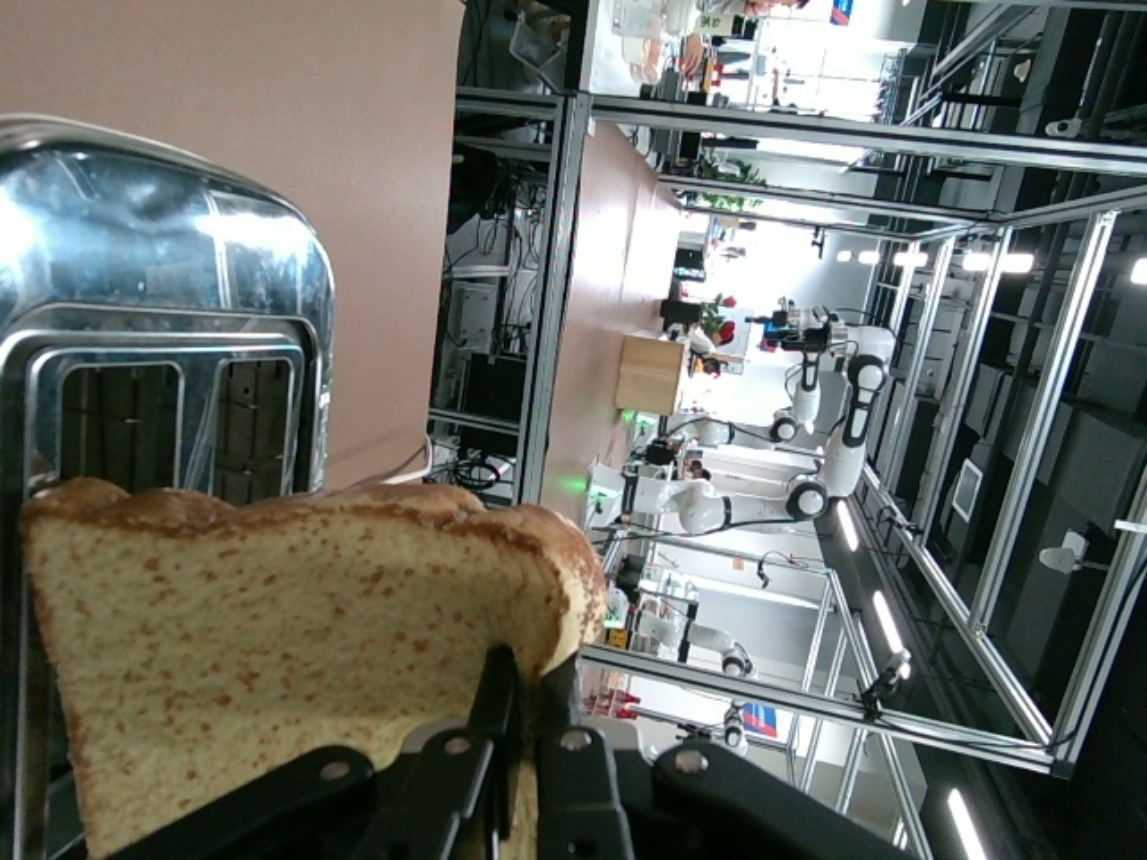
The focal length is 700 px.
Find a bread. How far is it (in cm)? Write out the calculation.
Location: (224, 640)
Edges: (57, 675), (596, 555)
Apparent size = √((596 - 57)² + (675 - 555)²) = 552 px
Real size ≈ 12.8 cm
Distance from the camera = focal length · real size / apparent size = 700 · 12.8 / 552 = 16.2 cm
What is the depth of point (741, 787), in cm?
10.2
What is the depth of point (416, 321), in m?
0.728
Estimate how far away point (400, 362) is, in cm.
70.8
